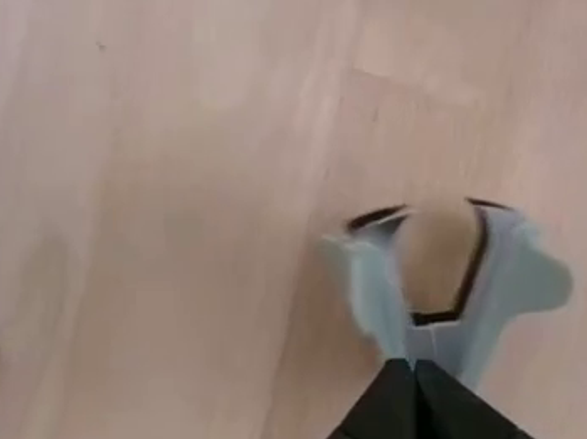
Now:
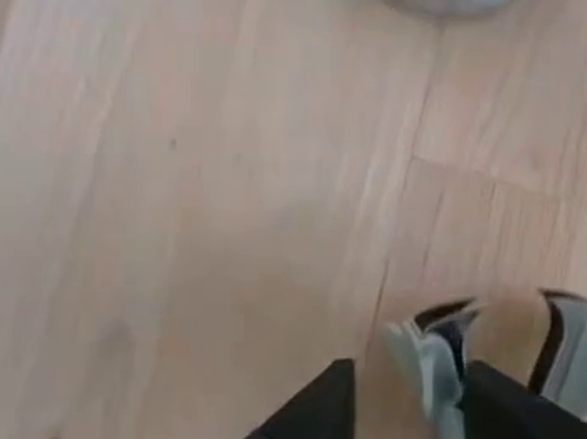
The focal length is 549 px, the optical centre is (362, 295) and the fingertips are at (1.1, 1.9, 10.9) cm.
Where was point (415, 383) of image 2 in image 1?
[347, 291]
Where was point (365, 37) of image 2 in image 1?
out of view
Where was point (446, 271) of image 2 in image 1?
[380, 180]
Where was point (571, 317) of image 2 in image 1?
[498, 226]
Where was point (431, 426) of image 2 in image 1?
[364, 333]
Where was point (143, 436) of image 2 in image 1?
[83, 343]
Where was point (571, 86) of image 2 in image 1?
[510, 0]
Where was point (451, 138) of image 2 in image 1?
[390, 49]
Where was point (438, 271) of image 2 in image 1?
[372, 180]
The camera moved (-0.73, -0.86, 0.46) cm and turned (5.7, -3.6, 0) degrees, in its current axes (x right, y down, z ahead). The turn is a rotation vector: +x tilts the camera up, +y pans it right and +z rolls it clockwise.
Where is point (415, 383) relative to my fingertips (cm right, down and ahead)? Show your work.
Same point in image 1: (347, 291)
Lens distortion: small
Corrected for the turn = (347, 291) rotated by (-5.7, 3.6, 0) degrees = (382, 346)
Shift in y = 346 - 383 = -37 px
Pixels from centre = 346 - 295 = 51 px
Depth = (focal length · move down - pixels from centre · move ahead) / shift = (549 · (-0.86) - 51 · 0.46) / (-37) = (-472.14 - 23.46) / (-37) = -495.6 / (-37) = 13.4 cm
Right of the camera = (x - centre x) · depth / focal length = (415 - 362) · 13.4 / 549 = 1.3 cm
Down from the camera = (y - centre y) · depth / focal length = (383 - 295) · 13.4 / 549 = 2.1 cm
From the fingertips = (right, down, depth) - fingertips = (1.3, 2.1, 13.4) - (1.1, 1.9, 10.9) = (0.2, 0.2, 2.5) cm
Between the fingers? no
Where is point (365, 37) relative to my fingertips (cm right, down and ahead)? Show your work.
Same point in image 1: out of view, so can't triangulate
Estimated depth ≈ 13.4 cm
Right of the camera = (x - centre x) · depth / focal length = (365 - 362) · 13.4 / 549 = 0.1 cm
Down from the camera = (y - centre y) · depth / focal length = (37 - 295) · 13.4 / 549 = -6.3 cm
From the fingertips = (right, down, depth) - fingertips = (0.1, -6.3, 13.4) - (1.1, 1.9, 10.9) = (-1.0, -8.2, 2.5) cm
Between the fingers? no
